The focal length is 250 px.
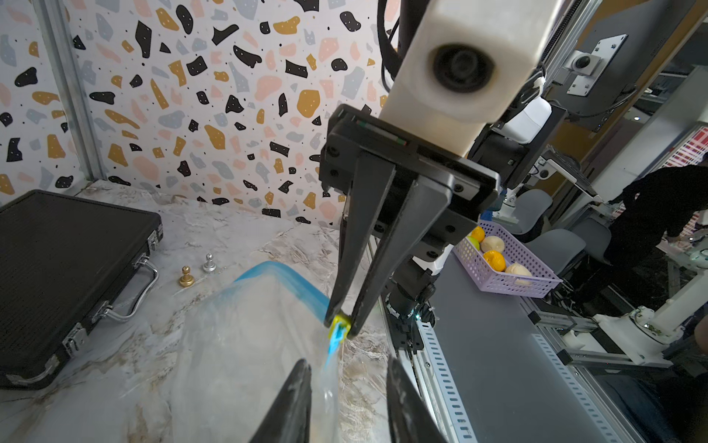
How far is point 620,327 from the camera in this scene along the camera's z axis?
30.48 inches

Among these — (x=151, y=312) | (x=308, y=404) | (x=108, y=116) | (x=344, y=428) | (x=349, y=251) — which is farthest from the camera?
(x=108, y=116)

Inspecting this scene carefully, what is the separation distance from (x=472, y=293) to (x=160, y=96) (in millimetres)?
955

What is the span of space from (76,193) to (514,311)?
1.18 metres

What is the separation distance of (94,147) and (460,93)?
0.85 m

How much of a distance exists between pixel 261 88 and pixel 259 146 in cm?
13.2

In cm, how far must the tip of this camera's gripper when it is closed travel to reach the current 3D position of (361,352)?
42.7

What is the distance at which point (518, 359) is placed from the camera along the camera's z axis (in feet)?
2.00

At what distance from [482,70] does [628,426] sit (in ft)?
2.95

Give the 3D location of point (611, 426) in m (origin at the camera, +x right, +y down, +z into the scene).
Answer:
(0.579, 0.404, 0.547)

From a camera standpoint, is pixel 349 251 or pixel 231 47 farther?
pixel 231 47

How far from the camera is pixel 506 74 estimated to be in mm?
69

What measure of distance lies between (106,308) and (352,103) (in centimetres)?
61.8

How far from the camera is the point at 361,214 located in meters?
0.12

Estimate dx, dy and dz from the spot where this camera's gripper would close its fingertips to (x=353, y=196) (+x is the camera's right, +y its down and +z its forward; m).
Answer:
(0.002, -0.066, 0.028)

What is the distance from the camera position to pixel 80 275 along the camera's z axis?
36.4cm

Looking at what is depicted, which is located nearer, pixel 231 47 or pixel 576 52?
pixel 231 47

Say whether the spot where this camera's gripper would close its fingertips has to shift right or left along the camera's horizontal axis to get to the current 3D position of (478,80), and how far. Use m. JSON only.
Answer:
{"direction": "right", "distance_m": 0.039}

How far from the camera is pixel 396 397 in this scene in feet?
0.24

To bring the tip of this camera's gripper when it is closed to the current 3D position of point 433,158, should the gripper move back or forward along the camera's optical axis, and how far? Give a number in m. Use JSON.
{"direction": "forward", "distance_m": 0.045}

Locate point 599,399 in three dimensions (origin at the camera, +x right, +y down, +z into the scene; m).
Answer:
(0.597, 0.379, 0.592)

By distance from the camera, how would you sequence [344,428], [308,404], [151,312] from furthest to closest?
[151,312] → [344,428] → [308,404]

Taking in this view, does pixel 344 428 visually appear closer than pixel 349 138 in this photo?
No

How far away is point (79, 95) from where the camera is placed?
21.39 inches

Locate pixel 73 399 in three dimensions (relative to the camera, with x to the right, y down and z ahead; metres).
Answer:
(-0.348, 0.199, 0.311)

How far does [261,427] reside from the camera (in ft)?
0.21

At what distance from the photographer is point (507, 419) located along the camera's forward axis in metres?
0.48
